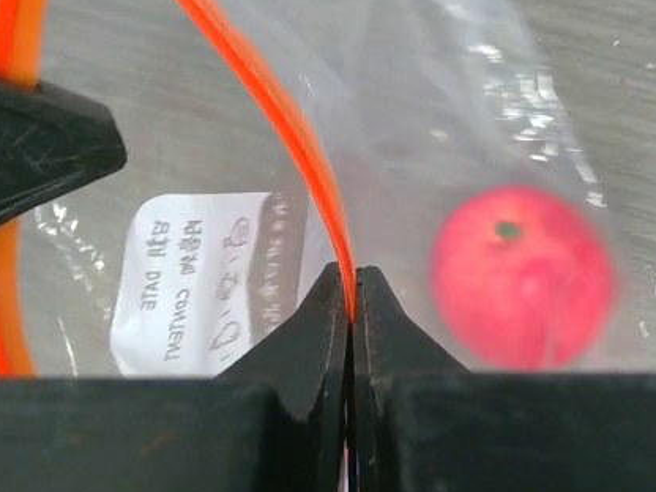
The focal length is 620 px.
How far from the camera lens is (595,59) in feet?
1.039

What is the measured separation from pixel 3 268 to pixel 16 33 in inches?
2.42

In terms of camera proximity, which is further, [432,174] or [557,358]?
[432,174]

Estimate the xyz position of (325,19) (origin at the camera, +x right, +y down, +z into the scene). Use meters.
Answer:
(-0.001, -0.132, 0.354)

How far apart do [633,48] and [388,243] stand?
0.166 m

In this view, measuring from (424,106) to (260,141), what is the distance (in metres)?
0.096

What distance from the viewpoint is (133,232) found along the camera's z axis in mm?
371

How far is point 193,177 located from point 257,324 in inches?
3.69

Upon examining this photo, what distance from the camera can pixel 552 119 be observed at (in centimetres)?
32.0

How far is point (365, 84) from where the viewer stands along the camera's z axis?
0.346 meters

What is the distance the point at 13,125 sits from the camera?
0.481 ft

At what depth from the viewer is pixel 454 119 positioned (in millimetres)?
332

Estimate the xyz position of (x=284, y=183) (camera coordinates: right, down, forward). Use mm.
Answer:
(-24, -36, 352)

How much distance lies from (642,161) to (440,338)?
138mm

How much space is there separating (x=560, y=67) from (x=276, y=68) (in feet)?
0.524

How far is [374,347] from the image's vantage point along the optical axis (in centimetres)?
9.4

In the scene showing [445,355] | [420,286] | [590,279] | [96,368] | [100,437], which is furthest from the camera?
[96,368]

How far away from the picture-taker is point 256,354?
0.094m

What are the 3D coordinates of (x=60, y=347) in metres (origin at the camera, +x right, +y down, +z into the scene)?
(-0.157, 0.059, 0.376)

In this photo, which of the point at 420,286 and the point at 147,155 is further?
the point at 147,155

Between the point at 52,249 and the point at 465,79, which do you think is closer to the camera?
the point at 465,79

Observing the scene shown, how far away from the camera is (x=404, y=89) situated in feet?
1.117

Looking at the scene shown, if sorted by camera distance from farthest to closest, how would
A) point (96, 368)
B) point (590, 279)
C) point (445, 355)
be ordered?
1. point (96, 368)
2. point (590, 279)
3. point (445, 355)
